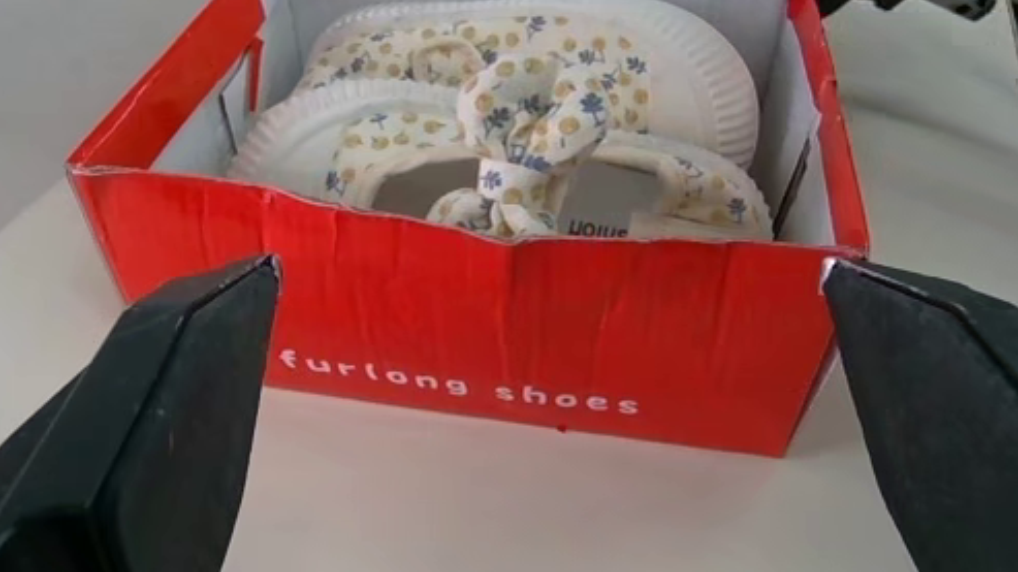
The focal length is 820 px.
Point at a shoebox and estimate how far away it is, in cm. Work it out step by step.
Position in the image: (676, 341)
Opposite edges: (93, 132), (864, 222)
Apparent size = sqrt((864 - 93)**2 + (222 - 132)**2) = 776 px
Real size ~ 20.1 cm
Depth = focal length * real size / apparent size = 820 * 20.1 / 776 = 21.2 cm
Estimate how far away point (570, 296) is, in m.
0.20
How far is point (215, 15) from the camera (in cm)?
27.3
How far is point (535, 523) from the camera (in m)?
0.20
